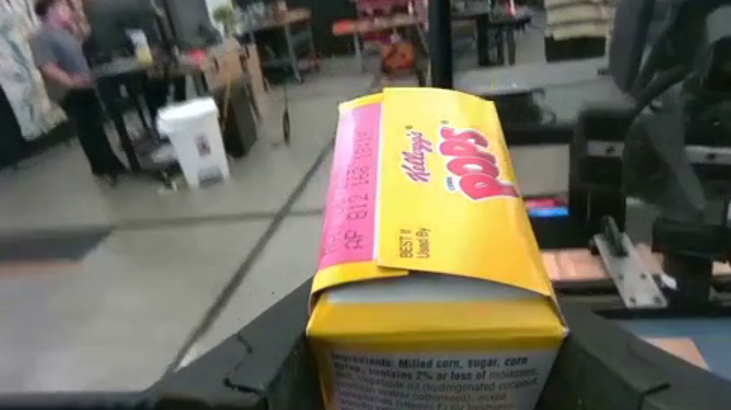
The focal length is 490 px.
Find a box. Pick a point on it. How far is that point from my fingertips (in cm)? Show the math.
Where the fingertips would meet: at (420, 293), depth ≈ 11.0 cm
Box: at (436, 326), depth ≈ 7.3 cm
Ahead = object depth − fingertip depth = 7.3 − 11.0 = -3.7 cm
Right of the fingertips ≈ -0.1 cm
Down from the fingertips ≈ -0.1 cm
Straight-line distance = √(ahead² + right² + down²) = √((-3.7)² + (-0.1)² + (-0.1)²) = 3.7 cm
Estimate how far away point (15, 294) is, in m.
2.792
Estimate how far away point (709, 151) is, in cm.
30.8
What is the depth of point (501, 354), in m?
0.075
